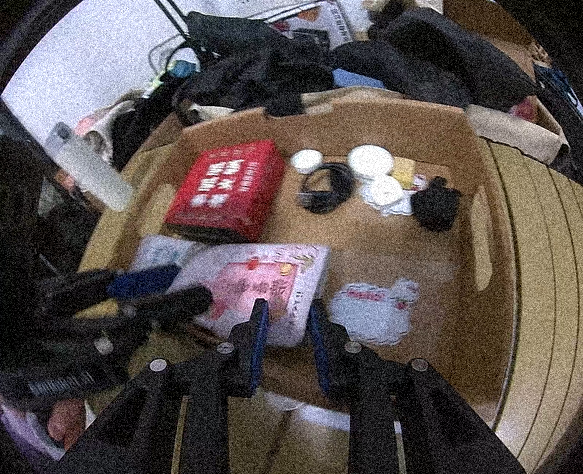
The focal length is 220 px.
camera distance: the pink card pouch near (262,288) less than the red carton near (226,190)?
yes

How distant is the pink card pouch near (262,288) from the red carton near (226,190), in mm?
108

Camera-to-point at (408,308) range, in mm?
136

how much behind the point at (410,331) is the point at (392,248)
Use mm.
30

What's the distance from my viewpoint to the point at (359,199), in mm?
185

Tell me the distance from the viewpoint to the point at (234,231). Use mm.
173

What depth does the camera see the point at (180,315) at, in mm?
107

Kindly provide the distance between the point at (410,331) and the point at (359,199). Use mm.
116

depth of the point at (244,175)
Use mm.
193

